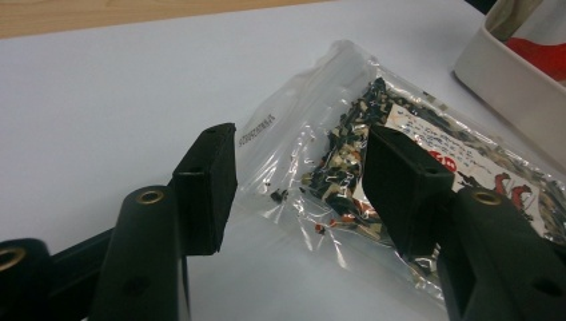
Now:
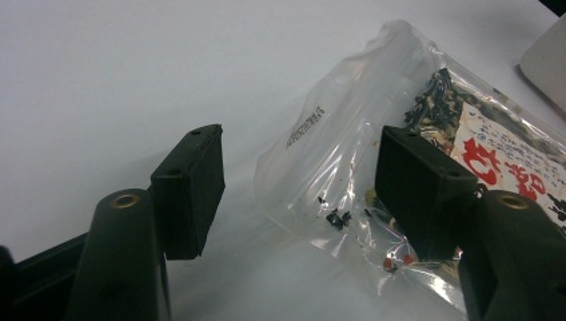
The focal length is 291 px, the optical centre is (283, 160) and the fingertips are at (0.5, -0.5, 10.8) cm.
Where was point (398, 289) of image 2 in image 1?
[328, 246]
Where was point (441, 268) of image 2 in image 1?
[358, 227]
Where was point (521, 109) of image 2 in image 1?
[446, 106]
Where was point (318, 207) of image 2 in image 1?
[264, 188]
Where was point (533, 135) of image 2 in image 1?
[454, 127]
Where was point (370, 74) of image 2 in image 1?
[315, 86]
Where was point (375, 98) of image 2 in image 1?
[317, 105]
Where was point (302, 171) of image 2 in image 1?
[253, 163]
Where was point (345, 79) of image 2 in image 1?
[293, 92]
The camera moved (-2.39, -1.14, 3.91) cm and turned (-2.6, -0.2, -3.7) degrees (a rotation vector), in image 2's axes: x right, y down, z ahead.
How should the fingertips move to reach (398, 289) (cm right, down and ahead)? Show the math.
In image 1: (328, 246)
Lens distortion: small
Without the rotation = (328, 246) rotated by (2.6, 0.2, 3.7) degrees = (323, 235)
Parallax in x = 323 − 398 = -75 px
Pixels from centre = 323 − 283 = 40 px
Depth = (focal length × move right − pixels from centre × move ahead) ÷ parallax = (291 × (-2.39) − 40 × 3.91) ÷ (-75) = (-695.49 − 156.4) ÷ (-75) = -851.89 ÷ (-75) = 11.4 cm
Right of the camera = (x − centre x) × depth ÷ focal length = (398 − 283) × 11.4 ÷ 291 = 4.5 cm
Down from the camera = (y − centre y) × depth ÷ focal length = (289 − 160) × 11.4 ÷ 291 = 5.1 cm
Offset = (right, down, depth) − fingertips = (4.5, 5.1, 11.4) − (0.5, -0.5, 10.8) = (4.0, 5.6, 0.6) cm
If I closed now, would that point be between the fingertips? no
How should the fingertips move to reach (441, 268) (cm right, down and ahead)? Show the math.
In image 1: (358, 227)
Lens distortion: small
Without the rotation = (358, 227) rotated by (2.6, 0.2, 3.7) degrees = (354, 218)
Parallax in x = 354 − 441 = -87 px
Pixels from centre = 354 − 283 = 71 px
Depth = (focal length × move right − pixels from centre × move ahead) ÷ parallax = (291 × (-2.39) − 71 × 3.91) ÷ (-87) = (-695.49 − 277.61) ÷ (-87) = -973.1 ÷ (-87) = 11.2 cm
Right of the camera = (x − centre x) × depth ÷ focal length = (441 − 283) × 11.2 ÷ 291 = 6.1 cm
Down from the camera = (y − centre y) × depth ÷ focal length = (268 − 160) × 11.2 ÷ 291 = 4.2 cm
Offset = (right, down, depth) − fingertips = (6.1, 4.2, 11.2) − (0.5, -0.5, 10.8) = (5.6, 4.7, 0.4) cm
If I closed now, would that point be between the fingertips? no
